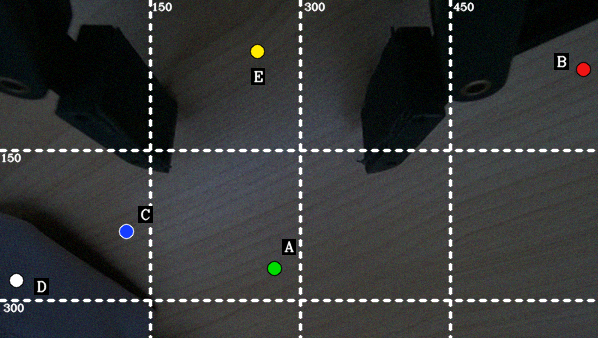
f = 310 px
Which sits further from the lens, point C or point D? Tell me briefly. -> Probably point C.
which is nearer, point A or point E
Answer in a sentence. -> Point E is closer to the camera.
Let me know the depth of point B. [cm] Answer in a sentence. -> I'd estimate 9.9 cm.
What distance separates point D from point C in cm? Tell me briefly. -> Around 3.8 cm.
